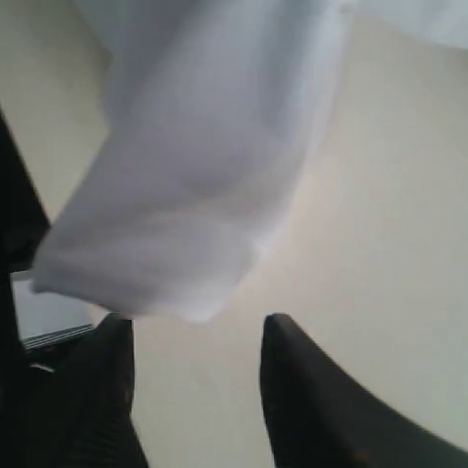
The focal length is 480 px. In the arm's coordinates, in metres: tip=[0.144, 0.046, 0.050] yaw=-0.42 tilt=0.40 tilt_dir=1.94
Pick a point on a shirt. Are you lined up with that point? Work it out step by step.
Shirt: pixel (198, 185)
Spot straight below the gripper: (244, 283)
Gap right in the picture: about -0.016 m
Gap up in the picture: about 0.039 m
Picture right, in the arm's axes = (cos(yaw), sin(yaw)) = (cos(-0.42), sin(-0.42)) = (0.913, -0.408)
Picture up, in the arm's axes = (-sin(yaw), cos(yaw)) = (0.408, 0.913)
Move = gap right * picture right + gap up * picture up = -0.016 * (0.913, -0.408) + 0.039 * (0.408, 0.913) = (0.001, 0.042) m
Target = tip + move = (0.144, 0.046) + (0.001, 0.042) = (0.145, 0.088) m
Length of the move = sqrt(0.001^2 + 0.042^2) = 0.042 m
Lined up (within 0.02 m)? 0.042 >= 0.02, so no
